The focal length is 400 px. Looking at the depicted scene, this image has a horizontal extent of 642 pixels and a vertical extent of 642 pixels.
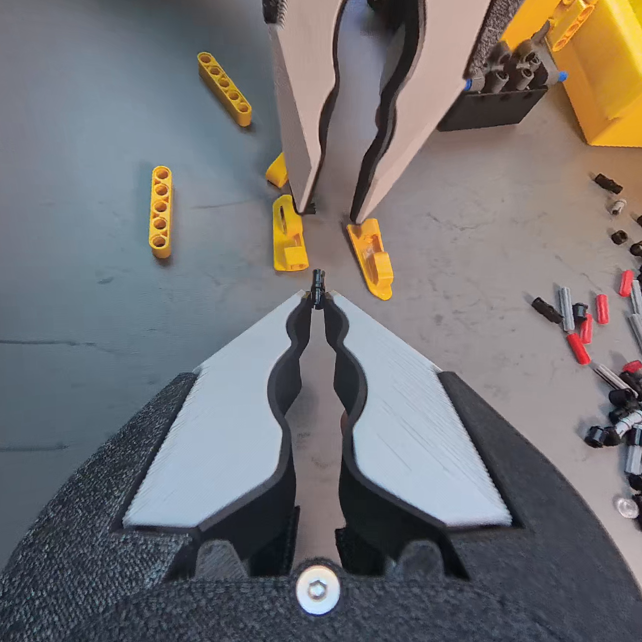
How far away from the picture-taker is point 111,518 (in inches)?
2.48

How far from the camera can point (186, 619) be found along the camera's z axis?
47 millimetres

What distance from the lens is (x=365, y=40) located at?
238 mm

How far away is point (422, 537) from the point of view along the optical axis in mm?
63

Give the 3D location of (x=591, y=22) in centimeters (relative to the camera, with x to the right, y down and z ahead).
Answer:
(14.9, -16.4, 22.4)

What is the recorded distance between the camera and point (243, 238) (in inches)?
7.00

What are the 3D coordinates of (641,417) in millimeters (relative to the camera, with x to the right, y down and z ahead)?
(154, 47, 188)

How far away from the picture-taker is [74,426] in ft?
0.46

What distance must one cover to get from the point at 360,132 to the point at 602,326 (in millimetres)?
164

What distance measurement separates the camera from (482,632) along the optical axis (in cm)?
4.6

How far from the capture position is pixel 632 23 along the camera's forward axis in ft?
0.69

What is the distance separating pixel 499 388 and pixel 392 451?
0.421ft

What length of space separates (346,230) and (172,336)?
3.67 inches

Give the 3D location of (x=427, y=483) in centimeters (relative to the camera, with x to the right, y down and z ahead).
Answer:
(1.9, 2.9, 6.9)

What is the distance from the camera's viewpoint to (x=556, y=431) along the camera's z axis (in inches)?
7.13

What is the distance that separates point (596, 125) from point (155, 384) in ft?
0.93
